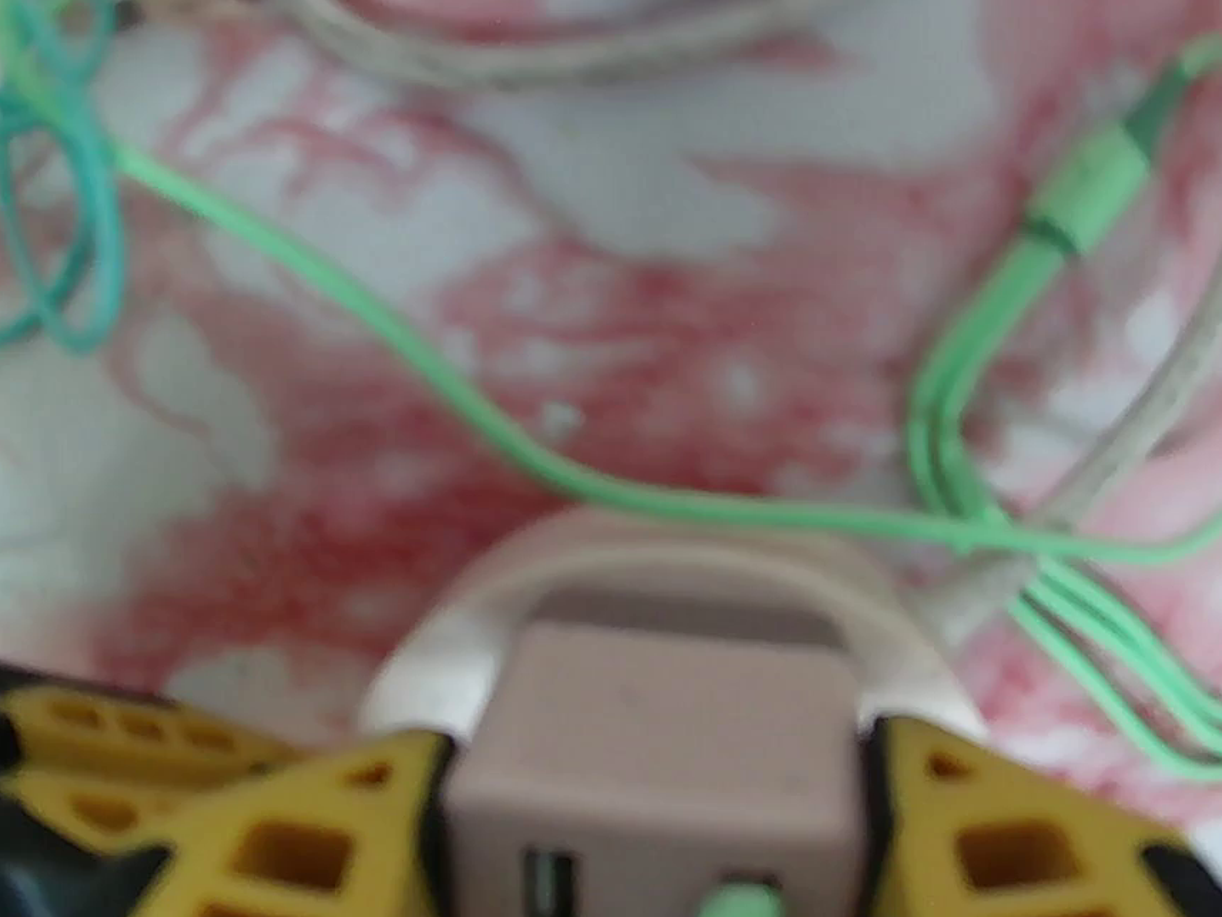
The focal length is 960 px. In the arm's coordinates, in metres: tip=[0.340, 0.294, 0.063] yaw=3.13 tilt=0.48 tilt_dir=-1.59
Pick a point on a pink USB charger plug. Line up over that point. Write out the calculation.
Pink USB charger plug: at (648, 772)
Where the gripper would land: (683, 794)
Gap right in the picture ≈ -0.004 m
Gap up in the picture ≈ 0.009 m
Picture right, in the arm's axes = (cos(yaw), sin(yaw)) = (cos(3.13), sin(3.13)) = (-1.000, 0.012)
Picture up, in the arm's axes = (-sin(yaw), cos(yaw)) = (-0.012, -1.000)
Move = gap right × picture right + gap up × picture up = -0.004 × (-1.000, 0.012) + 0.009 × (-0.012, -1.000) = (0.004, -0.009) m
New position = tip + move = (0.340, 0.294) + (0.004, -0.009) = (0.344, 0.285) m
Length of the move = √(0.004² + (-0.009)²) = 0.010 m
Lined up already (within 0.02 m)? 0.010 < 0.02, so yes
